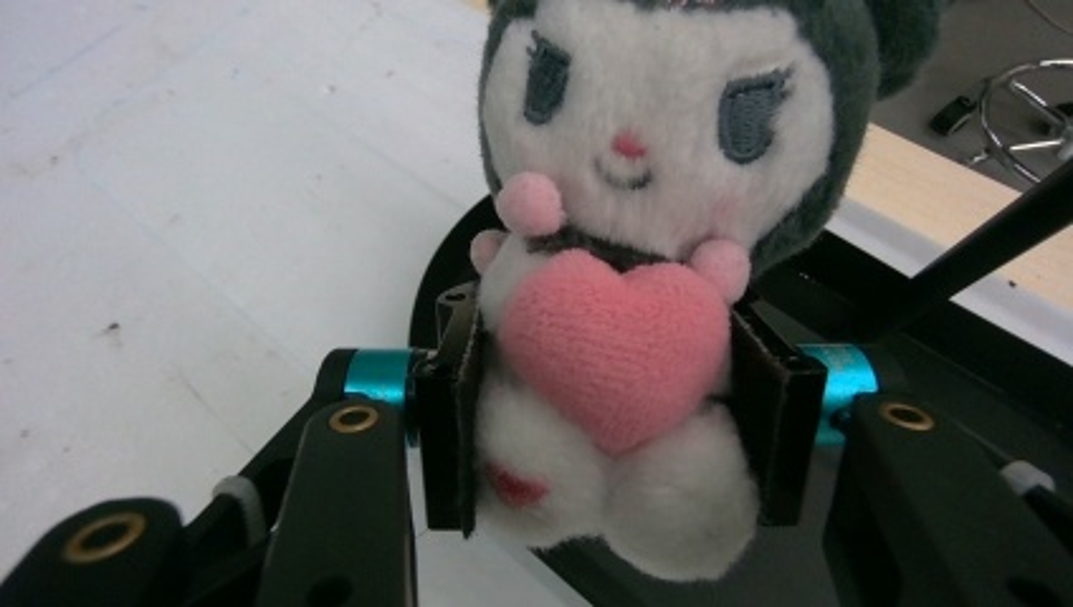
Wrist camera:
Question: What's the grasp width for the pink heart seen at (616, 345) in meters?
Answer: 0.029m

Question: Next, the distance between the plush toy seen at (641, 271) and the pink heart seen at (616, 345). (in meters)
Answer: Straight line: 0.013m.

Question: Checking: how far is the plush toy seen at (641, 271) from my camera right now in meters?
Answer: It's about 0.080m away.

